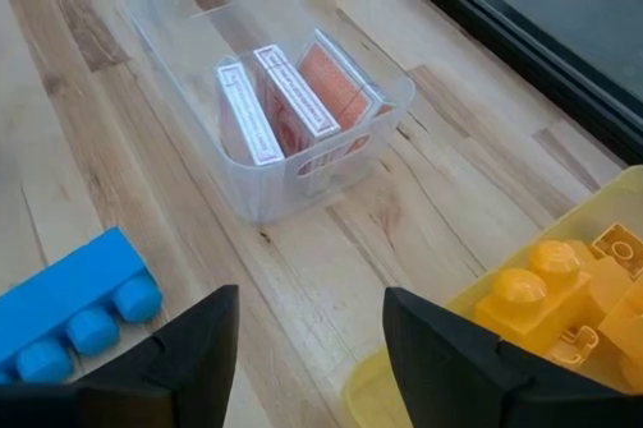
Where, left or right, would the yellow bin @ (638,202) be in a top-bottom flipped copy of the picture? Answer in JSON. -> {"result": "right"}
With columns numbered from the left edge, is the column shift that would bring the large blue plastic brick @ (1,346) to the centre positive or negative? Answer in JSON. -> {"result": "positive"}
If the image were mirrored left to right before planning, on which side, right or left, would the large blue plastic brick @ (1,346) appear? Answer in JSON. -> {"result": "right"}
